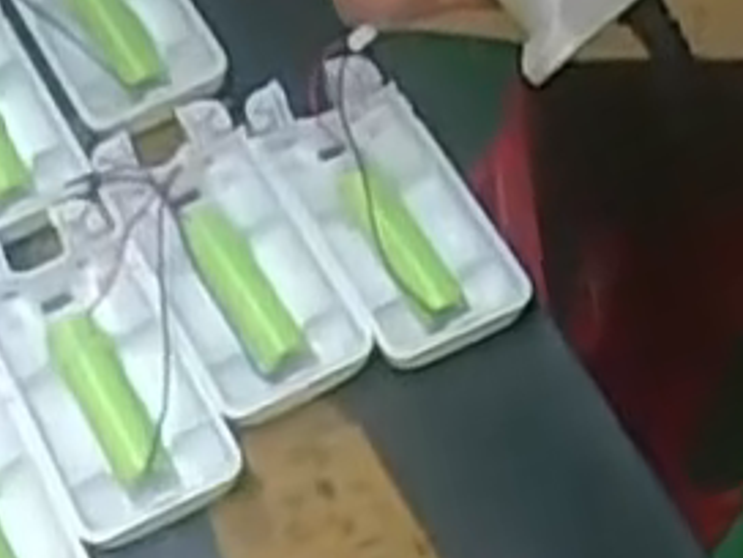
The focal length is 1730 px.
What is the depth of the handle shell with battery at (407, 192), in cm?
48.5
